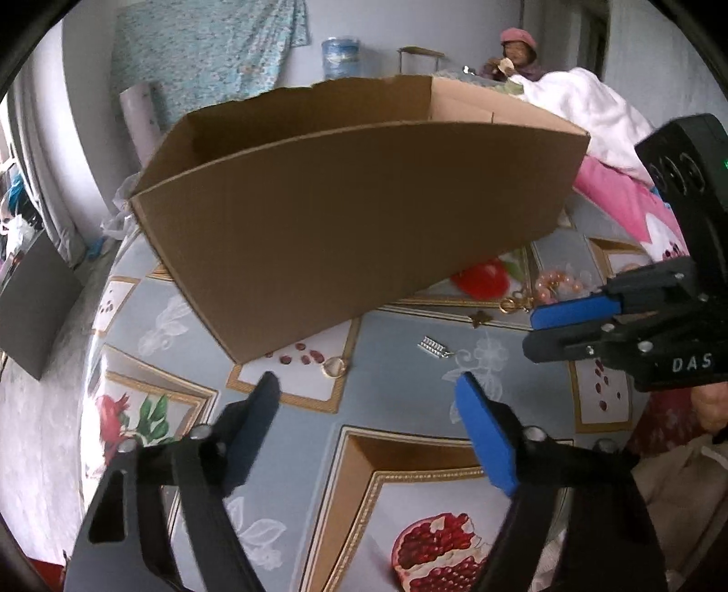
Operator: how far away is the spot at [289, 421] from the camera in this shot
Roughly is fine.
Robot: Relative to the camera, the spot at [289, 421] sits at a depth of 13 centimeters.
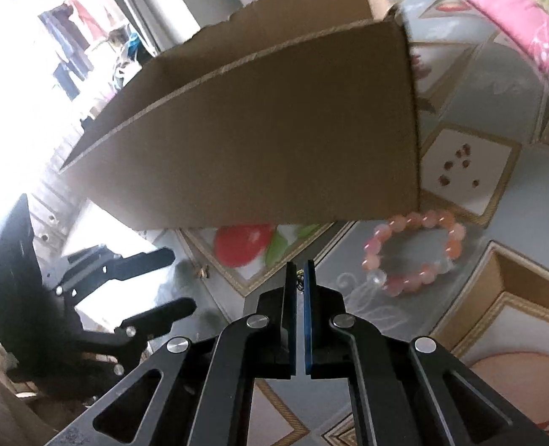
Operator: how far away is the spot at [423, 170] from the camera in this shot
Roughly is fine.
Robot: Relative to the camera, the spot at [423, 170] sits at a depth of 14 centimeters.
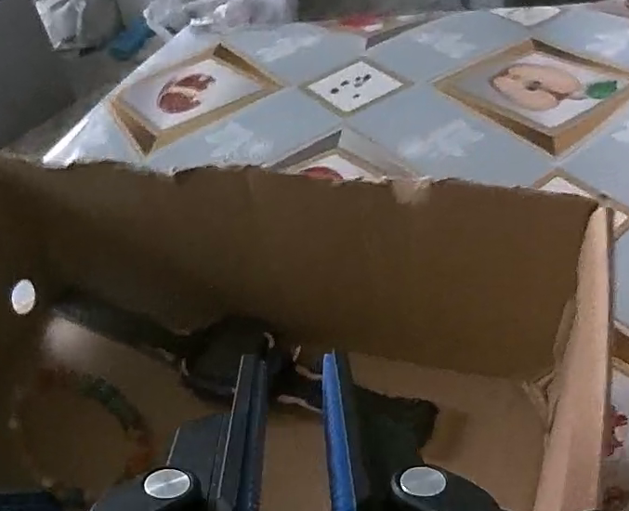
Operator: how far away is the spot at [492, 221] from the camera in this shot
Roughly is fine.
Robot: Relative to the camera, the spot at [492, 221] sits at a depth of 18 centimeters.
